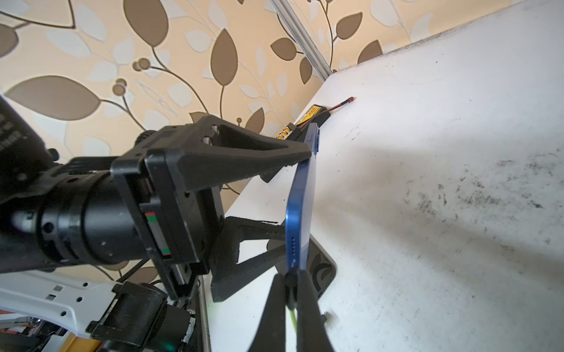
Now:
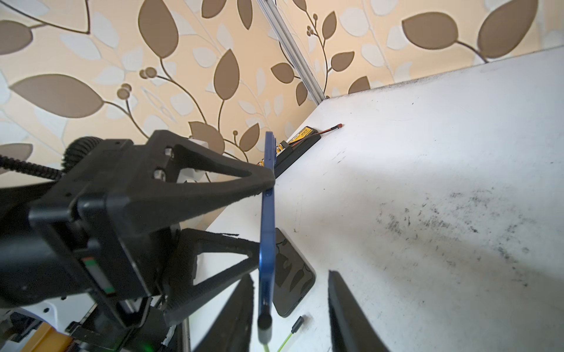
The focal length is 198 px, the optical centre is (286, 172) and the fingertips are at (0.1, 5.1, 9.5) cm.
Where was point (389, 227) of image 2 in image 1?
[419, 208]
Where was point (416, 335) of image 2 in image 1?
[468, 338]
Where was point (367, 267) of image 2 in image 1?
[396, 256]
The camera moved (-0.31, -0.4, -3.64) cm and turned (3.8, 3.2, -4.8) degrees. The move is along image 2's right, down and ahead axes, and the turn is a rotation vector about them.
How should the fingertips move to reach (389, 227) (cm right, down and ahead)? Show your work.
Match in image 1: (419, 208)
Lens distortion: small
With the camera's turn undone = (419, 208) rotated by (-3.8, -3.2, 4.8) degrees = (402, 231)
Parallax in x = 402 - 389 = 13 px
Pixels from centre = 402 - 286 = 116 px
Depth = (focal length * move right - pixels from centre * move ahead) / parallax = (198 * (-0.31) - 116 * (-3.64)) / 13 = (-61.38 - (-422.24)) / 13 = 360.86 / 13 = 27.8 cm
Right of the camera: about 14.4 cm
Down from the camera: about 7.2 cm
From the fingertips = (right, down, depth) - fingertips = (14.4, 7.2, 27.8) - (0.1, 5.1, 9.5) = (14.3, 2.1, 18.3) cm
If I closed now, would that point be between the fingertips? no
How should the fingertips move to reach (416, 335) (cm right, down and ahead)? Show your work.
Match in image 1: (468, 338)
Lens distortion: small
With the camera's turn undone = (468, 338) rotated by (-3.8, -3.2, 4.8) degrees = (444, 368)
Parallax in y = 368 - 335 = 33 px
Pixels from centre = 368 - 172 = 196 px
Depth = (focal length * move down - pixels from centre * move ahead) / parallax = (198 * (-0.4) - 196 * (-3.64)) / 33 = (-79.2 - (-713.44)) / 33 = 634.24 / 33 = 19.2 cm
Right of the camera: about 12.7 cm
Down from the camera: about 14.8 cm
From the fingertips = (right, down, depth) - fingertips = (12.7, 14.8, 19.2) - (0.1, 5.1, 9.5) = (12.6, 9.7, 9.7) cm
If I closed now, would that point be between the fingertips? no
